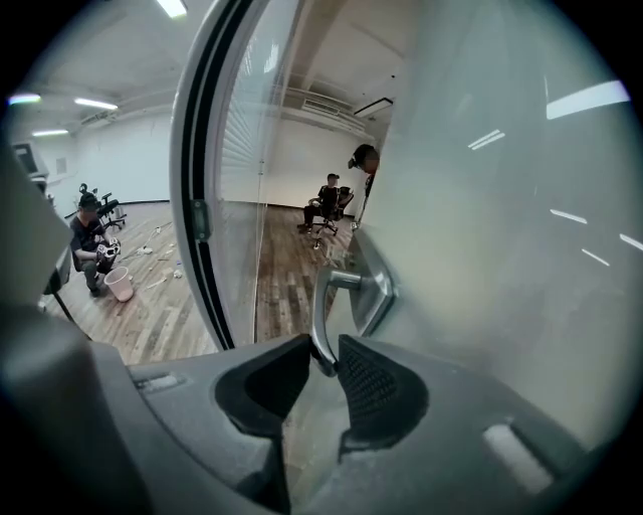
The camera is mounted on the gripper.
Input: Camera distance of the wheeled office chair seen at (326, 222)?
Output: 3.20 m from the camera.
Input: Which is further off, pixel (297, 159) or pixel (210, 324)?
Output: The more distant is pixel (297, 159).
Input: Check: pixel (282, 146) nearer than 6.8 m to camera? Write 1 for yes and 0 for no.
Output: 1
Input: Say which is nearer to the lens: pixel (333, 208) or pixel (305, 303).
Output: It looks like pixel (305, 303) is nearer.
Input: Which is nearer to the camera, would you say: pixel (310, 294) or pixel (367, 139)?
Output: It looks like pixel (310, 294) is nearer.
